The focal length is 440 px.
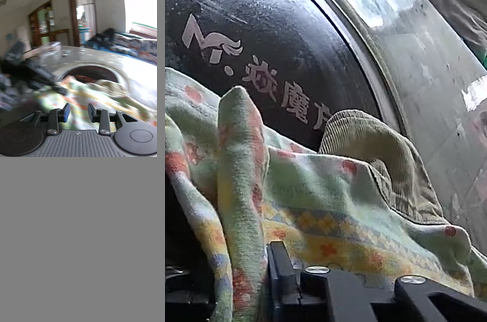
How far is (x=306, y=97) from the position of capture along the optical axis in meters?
0.263

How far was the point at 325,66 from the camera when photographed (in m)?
0.294

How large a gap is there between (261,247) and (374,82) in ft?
0.737

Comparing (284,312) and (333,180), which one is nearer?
(284,312)

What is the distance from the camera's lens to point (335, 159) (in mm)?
206

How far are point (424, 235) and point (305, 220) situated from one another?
0.336ft

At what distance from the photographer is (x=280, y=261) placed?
0.131m

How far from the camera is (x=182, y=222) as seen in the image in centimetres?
16.7

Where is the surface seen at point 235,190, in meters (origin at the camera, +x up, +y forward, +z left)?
(-0.011, 0.150, 0.031)

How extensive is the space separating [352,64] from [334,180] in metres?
0.148

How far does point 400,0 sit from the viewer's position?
485 millimetres

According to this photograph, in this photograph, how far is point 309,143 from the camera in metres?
0.249

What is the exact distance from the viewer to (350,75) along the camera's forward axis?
1.034 ft

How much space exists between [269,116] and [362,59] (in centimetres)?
13.7

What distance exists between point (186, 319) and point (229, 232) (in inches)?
1.92

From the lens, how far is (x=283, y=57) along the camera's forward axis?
260mm

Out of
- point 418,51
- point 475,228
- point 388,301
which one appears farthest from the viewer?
point 418,51

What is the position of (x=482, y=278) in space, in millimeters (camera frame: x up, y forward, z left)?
(-85, 299, -117)

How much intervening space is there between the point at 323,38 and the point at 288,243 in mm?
179

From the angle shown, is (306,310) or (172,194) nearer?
(306,310)

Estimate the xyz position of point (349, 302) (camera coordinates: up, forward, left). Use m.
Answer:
(-0.030, 0.091, -0.006)

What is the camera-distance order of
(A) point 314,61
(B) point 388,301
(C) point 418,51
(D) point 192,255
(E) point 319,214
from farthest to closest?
(C) point 418,51, (A) point 314,61, (E) point 319,214, (D) point 192,255, (B) point 388,301

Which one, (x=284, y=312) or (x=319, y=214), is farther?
(x=319, y=214)
